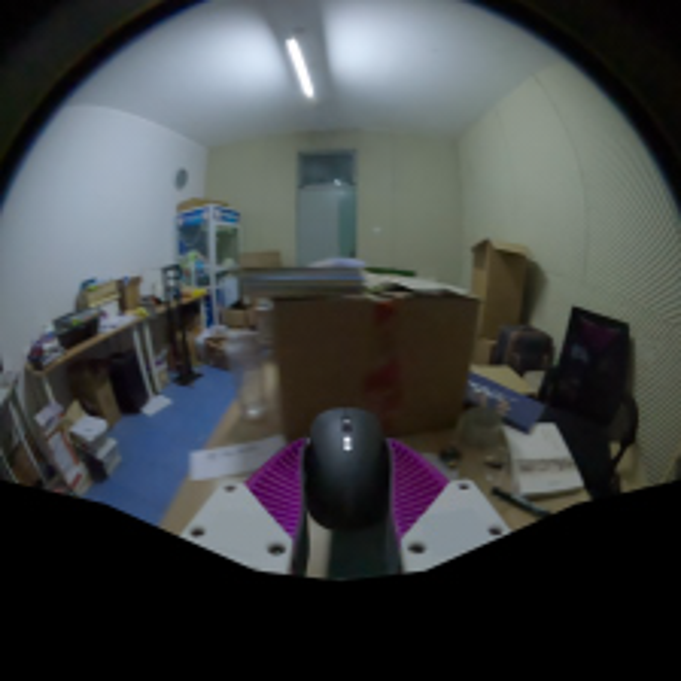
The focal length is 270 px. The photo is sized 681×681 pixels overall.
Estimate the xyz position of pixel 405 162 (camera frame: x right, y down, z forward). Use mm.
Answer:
(951, -2601, 3187)

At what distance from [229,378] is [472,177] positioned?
12.650 feet

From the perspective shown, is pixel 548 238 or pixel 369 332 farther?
pixel 548 238

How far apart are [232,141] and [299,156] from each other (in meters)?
1.198

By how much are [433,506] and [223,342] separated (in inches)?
112.21

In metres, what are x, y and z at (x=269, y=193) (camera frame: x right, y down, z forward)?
(-1.056, -2.153, 3.380)

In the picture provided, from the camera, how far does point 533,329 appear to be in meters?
1.574

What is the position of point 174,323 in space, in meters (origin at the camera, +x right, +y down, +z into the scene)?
(-1.757, -0.169, 2.416)

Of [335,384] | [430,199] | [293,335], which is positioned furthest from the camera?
[430,199]

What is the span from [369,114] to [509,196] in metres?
2.108

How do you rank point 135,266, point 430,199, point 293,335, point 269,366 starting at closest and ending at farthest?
point 293,335 < point 269,366 < point 135,266 < point 430,199

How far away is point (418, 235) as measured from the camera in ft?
11.545

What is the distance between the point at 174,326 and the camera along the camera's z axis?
2.376m

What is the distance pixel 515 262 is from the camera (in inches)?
67.84

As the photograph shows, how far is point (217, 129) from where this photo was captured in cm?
250.7

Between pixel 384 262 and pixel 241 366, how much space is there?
11.205 ft

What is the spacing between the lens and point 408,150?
3119mm

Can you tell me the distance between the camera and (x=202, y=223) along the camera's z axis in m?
2.769

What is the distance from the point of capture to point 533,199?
157.7 centimetres

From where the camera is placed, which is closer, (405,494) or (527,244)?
(405,494)

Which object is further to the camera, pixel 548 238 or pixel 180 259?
pixel 180 259

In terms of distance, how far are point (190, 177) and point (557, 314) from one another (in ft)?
15.102

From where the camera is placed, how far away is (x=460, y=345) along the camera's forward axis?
19.66 inches
